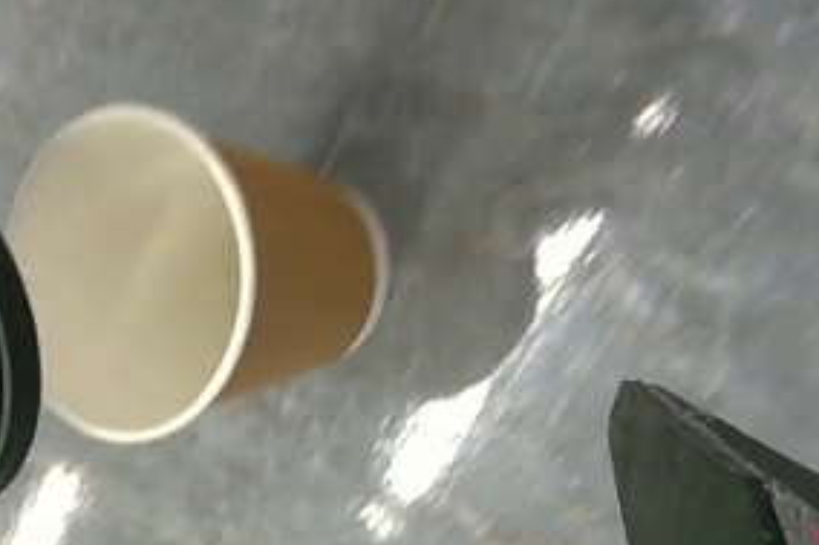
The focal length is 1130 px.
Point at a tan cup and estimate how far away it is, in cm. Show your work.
Location: (194, 269)
Endpoints: (164, 113), (236, 392)
Apparent span = √((236 - 164)² + (392 - 113)²) = 288 px
Actual span ≈ 7.3 cm
Distance = focal length · actual span / apparent span = 1130 · 7.3 / 288 = 28.6 cm
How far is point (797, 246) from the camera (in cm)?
29.1
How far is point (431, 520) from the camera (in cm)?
35.0
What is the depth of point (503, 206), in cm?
33.8
